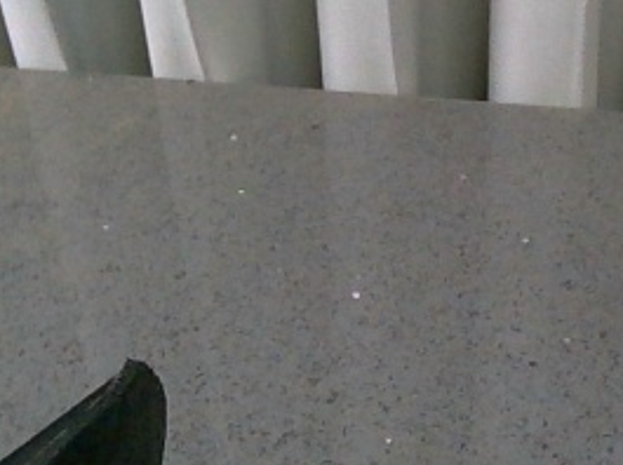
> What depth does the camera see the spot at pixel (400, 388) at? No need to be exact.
~45cm.
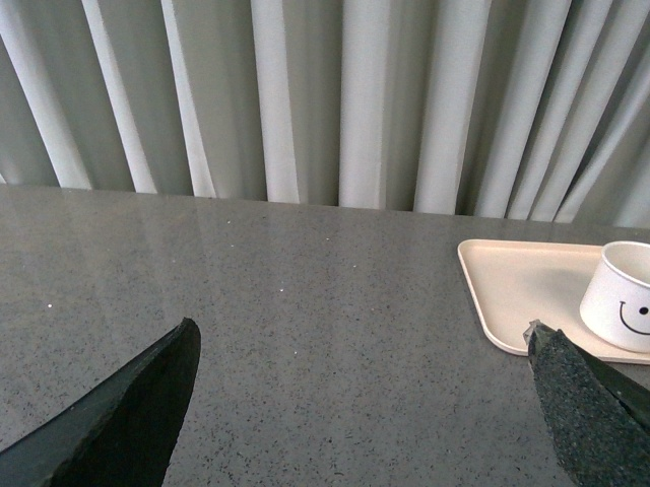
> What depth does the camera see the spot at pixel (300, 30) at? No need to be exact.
~56cm.
